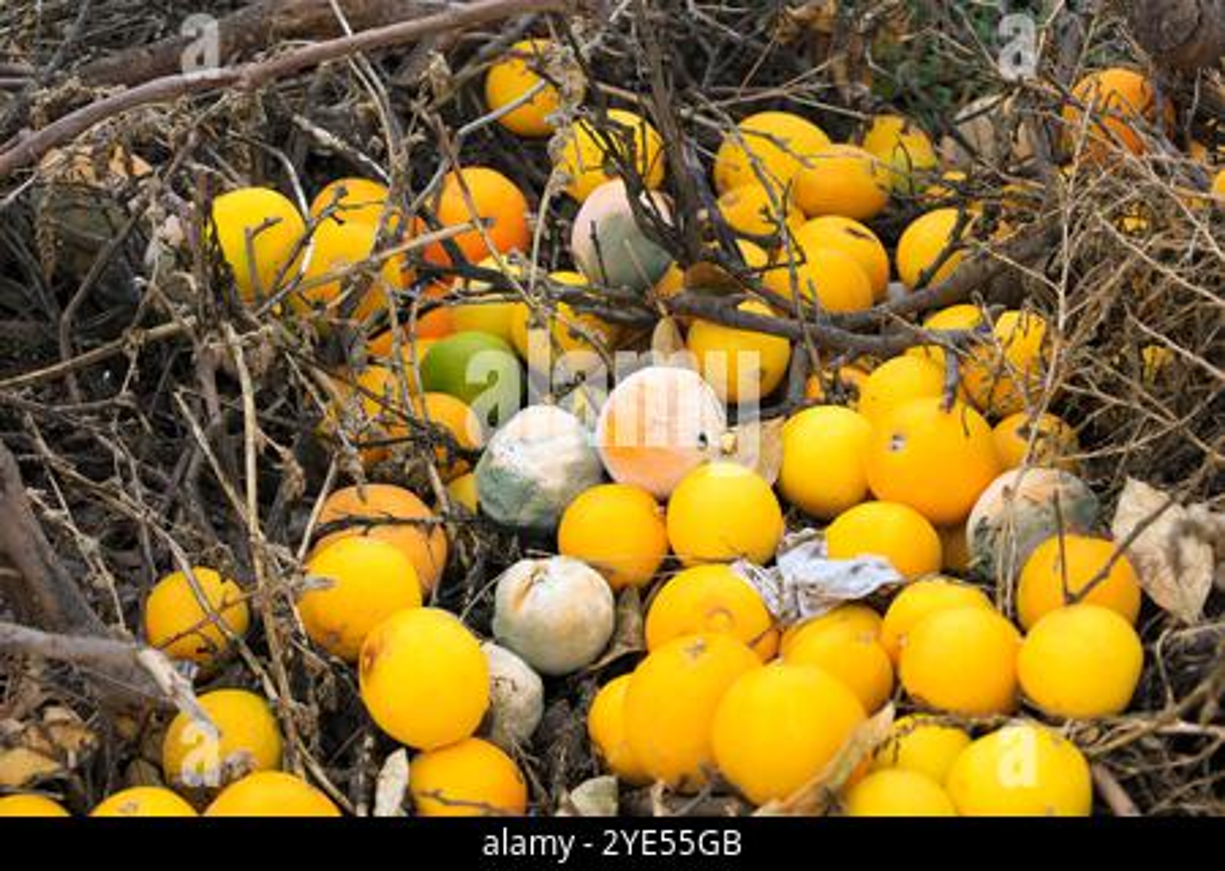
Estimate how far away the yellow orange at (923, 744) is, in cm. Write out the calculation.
Edges: (874, 767), (971, 738)
True size ≈ 10.1 cm
Apparent size = √((971 - 874)² + (767 - 738)²) = 101 px
Focal length ≈ 2000 px
Distance = focal length · true size / apparent size = 2000 · 10.1 / 101 = 200.0 cm
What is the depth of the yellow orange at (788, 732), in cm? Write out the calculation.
Edges: (826, 670), (729, 783)
True size ≈ 14.5 cm
Apparent size = √((826 - 729)² + (783 - 670)²) = 149 px
Distance = focal length · true size / apparent size = 2000 · 14.5 / 149 = 194.6 cm
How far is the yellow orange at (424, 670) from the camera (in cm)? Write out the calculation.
Edges: (424, 606), (424, 751)
True size ≈ 15.7 cm
Apparent size = 751 - 606 = 145 px
Distance = focal length · true size / apparent size = 2000 · 15.7 / 145 = 216.6 cm
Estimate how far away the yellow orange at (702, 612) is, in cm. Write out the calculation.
Edges: (644, 631), (779, 631)
True size ≈ 15.3 cm
Apparent size = 779 - 644 = 135 px
Distance = focal length · true size / apparent size = 2000 · 15.3 / 135 = 226.7 cm
